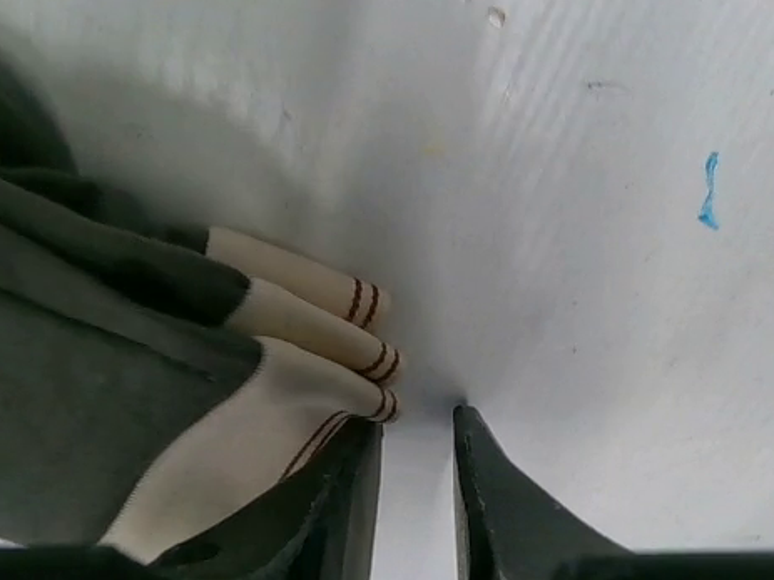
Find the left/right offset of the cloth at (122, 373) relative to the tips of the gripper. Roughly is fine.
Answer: left by 45mm
